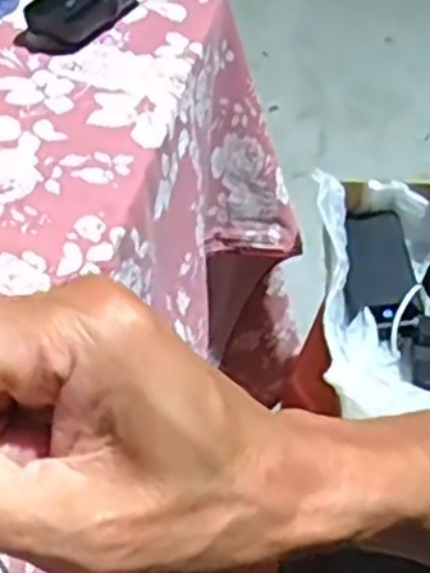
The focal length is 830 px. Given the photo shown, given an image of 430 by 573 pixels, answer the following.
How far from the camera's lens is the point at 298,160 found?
189.6 cm

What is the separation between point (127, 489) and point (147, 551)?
1.6 centimetres

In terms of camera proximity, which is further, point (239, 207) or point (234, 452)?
point (239, 207)

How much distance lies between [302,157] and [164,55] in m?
1.281

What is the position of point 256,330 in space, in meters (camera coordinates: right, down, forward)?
(0.052, 0.054, 1.026)

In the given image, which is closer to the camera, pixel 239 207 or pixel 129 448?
pixel 129 448

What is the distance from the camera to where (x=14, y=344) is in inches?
7.93

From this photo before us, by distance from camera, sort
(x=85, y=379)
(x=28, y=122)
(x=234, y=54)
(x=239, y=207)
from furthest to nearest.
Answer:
1. (x=239, y=207)
2. (x=234, y=54)
3. (x=28, y=122)
4. (x=85, y=379)

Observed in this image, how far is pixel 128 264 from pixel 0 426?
0.309 meters

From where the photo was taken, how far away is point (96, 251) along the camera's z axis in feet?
1.591

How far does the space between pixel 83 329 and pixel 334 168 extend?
5.609 feet

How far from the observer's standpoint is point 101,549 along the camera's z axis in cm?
20.0

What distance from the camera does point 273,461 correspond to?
0.231 m

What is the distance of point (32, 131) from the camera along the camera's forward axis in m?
0.572

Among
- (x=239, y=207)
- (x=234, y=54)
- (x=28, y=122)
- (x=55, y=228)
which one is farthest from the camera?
(x=239, y=207)

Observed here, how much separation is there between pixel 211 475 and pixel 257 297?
79.3cm

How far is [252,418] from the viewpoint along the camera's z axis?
233mm

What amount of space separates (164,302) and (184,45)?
20.3cm

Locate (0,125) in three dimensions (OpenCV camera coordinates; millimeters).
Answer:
(-145, -109, 575)

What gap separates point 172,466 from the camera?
20.9cm

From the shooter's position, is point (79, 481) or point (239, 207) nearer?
point (79, 481)

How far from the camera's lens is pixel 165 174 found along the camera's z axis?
59.0 cm

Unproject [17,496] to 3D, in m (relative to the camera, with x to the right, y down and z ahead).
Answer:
(-0.046, 0.049, 0.199)
